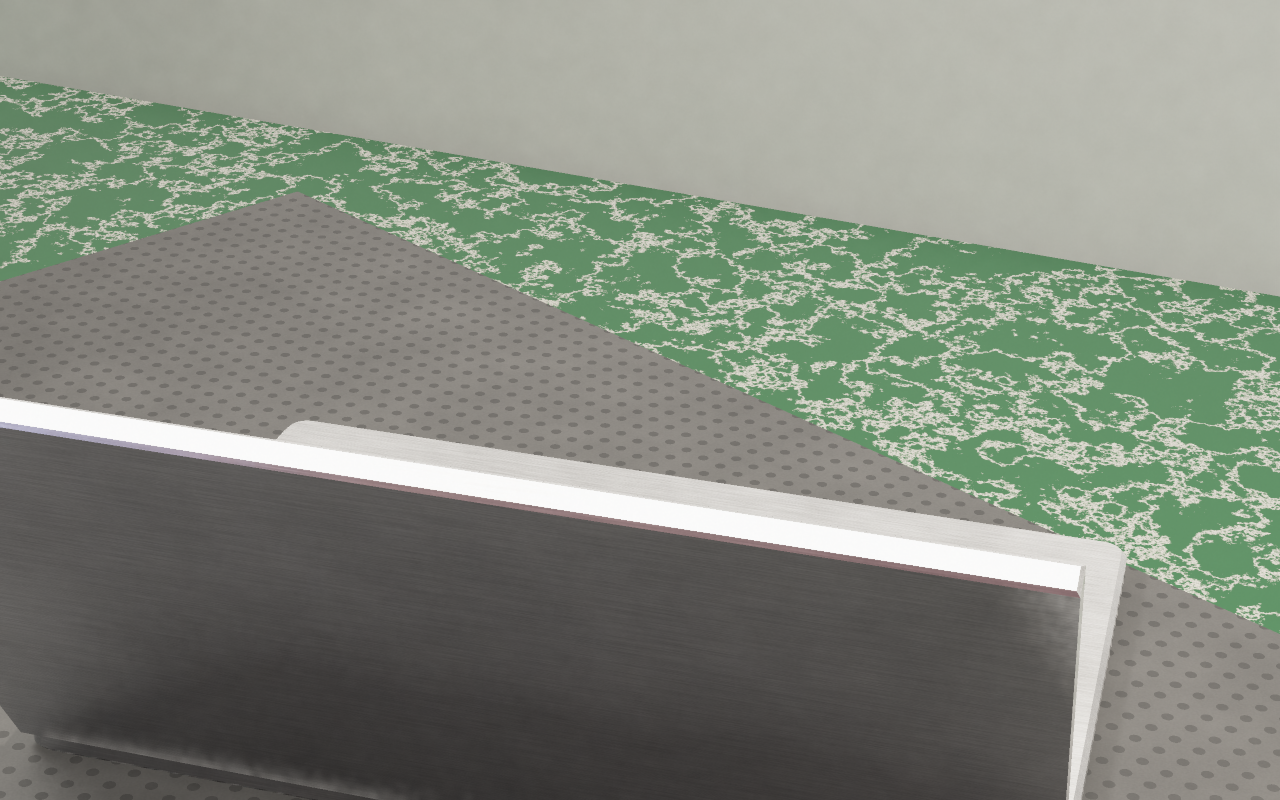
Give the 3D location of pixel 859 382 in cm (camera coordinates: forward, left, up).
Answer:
(279.7, -25.1, 2.0)

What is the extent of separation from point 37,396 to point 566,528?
18.90 inches

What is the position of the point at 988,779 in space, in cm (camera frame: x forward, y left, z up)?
(60.4, -8.6, -9.4)

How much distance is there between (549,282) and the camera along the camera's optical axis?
302.9 centimetres

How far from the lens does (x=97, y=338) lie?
1.02m

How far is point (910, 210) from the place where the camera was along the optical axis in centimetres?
319.3

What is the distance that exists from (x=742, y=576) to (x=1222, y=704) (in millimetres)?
305

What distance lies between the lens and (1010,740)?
0.58 m

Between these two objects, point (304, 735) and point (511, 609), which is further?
point (304, 735)

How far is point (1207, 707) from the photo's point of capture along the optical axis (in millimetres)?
791

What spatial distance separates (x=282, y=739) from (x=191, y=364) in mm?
330

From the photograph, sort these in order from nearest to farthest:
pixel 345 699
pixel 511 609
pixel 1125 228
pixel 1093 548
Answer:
pixel 511 609 < pixel 345 699 < pixel 1093 548 < pixel 1125 228

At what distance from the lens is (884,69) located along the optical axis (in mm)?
3126

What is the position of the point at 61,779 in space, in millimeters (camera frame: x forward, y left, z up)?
(739, 175, -115)

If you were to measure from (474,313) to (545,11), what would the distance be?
2.28 meters

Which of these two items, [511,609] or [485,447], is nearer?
[511,609]

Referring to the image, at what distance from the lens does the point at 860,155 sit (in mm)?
3188

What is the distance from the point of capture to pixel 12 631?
679 mm

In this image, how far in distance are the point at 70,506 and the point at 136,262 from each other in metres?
0.51

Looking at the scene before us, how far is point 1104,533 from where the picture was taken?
2.50 meters

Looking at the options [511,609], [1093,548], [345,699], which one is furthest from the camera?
[1093,548]

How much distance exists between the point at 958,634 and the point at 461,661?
5.57 inches
